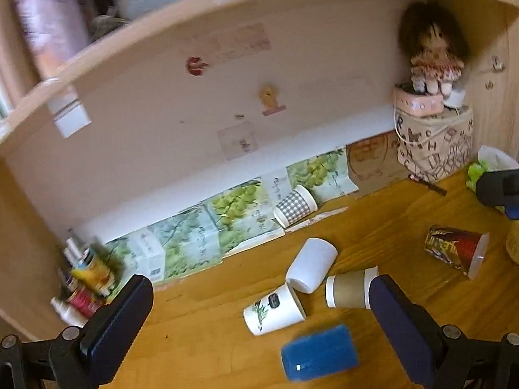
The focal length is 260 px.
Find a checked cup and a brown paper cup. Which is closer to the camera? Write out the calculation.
Checked cup: at (295, 205), depth ≈ 55.5 cm
Brown paper cup: at (351, 290), depth ≈ 35.6 cm
Comparison: 35.6 < 55.5
Answer: brown paper cup
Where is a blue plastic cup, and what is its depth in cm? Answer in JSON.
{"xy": [319, 353], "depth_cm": 29.4}
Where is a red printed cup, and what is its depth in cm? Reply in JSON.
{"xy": [456, 250], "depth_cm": 32.3}
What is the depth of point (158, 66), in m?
0.411
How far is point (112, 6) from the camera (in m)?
0.222
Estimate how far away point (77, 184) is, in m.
0.492
